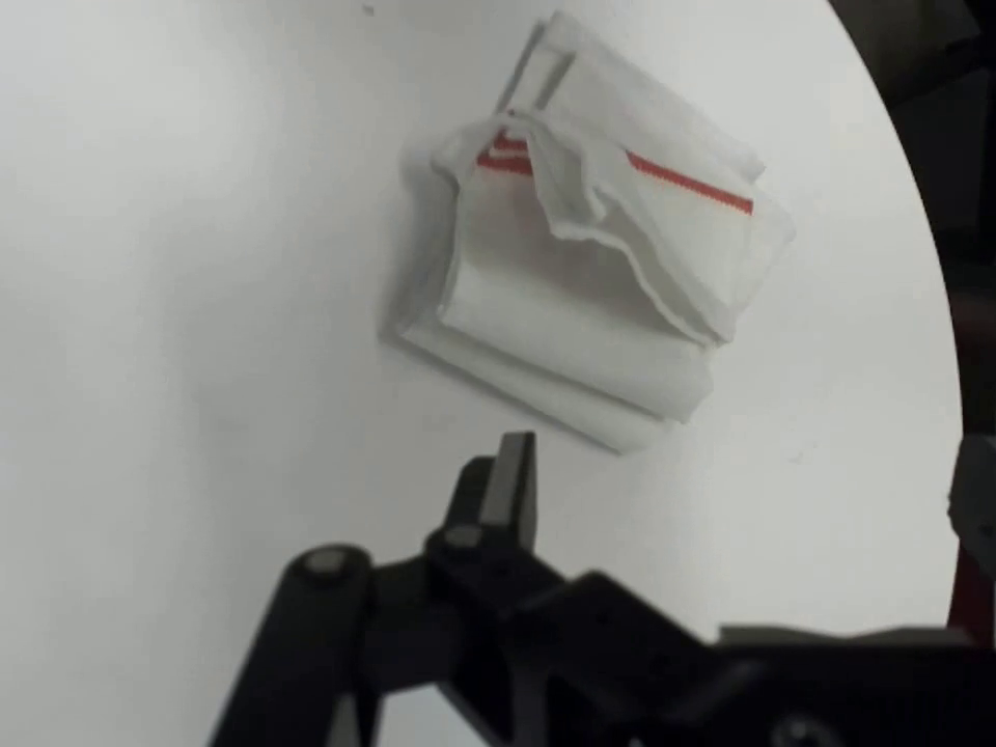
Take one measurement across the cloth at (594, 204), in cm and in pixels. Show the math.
Physical size ≈ 17.3 cm
Endpoints: (496, 389), (660, 83)
Size in the image = √((660 - 496)² + (389 - 83)²) = 347 px
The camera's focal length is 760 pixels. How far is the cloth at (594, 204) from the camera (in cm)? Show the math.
Distance = focal length × physical size / size in the image = 760 × 17.3 / 347 = 37.9 cm
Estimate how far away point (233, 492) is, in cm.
33.8
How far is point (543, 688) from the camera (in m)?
0.094
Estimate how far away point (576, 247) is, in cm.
35.5
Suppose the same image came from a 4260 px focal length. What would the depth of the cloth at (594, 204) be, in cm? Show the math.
Distance = focal length × physical size / size in the image = 4260 × 17.3 / 347 = 212.4 cm
